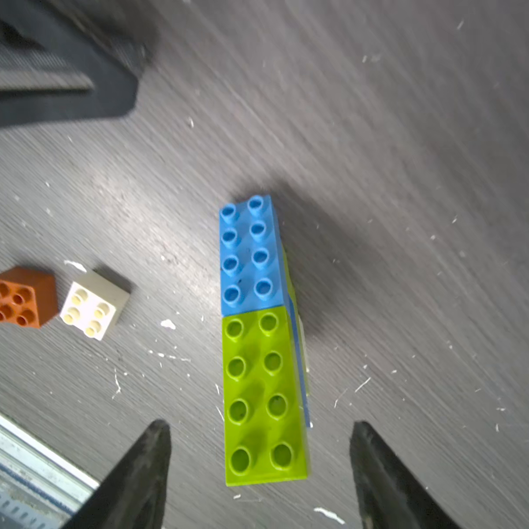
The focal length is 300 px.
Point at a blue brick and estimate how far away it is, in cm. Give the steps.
Location: (251, 252)
Opposite edges: (220, 258), (281, 249)
Size in the image = √((281 - 220)² + (258 - 249)²) = 62 px
Real size ≈ 3.1 cm
Distance = focal length × real size / size in the image = 300 × 3.1 / 62 = 15.0 cm
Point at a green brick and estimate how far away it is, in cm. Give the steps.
Location: (262, 398)
Opposite edges: (224, 399), (300, 391)
Size in the image = √((300 - 224)² + (399 - 391)²) = 76 px
Real size ≈ 3.1 cm
Distance = focal length × real size / size in the image = 300 × 3.1 / 76 = 12.2 cm
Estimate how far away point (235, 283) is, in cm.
14.2
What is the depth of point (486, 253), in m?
0.18
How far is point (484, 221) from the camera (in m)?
0.17
